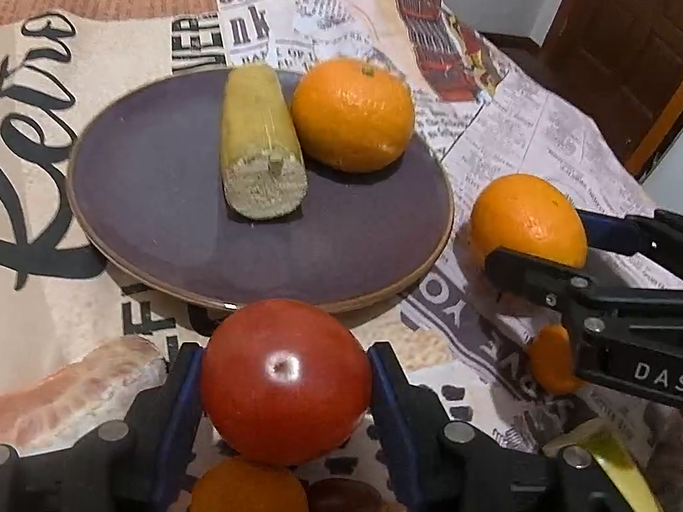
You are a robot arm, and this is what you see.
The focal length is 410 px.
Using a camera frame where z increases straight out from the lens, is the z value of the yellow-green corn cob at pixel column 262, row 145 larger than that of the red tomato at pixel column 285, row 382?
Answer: yes
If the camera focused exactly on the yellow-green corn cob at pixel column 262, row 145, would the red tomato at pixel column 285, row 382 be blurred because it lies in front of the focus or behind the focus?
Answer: in front of the focus
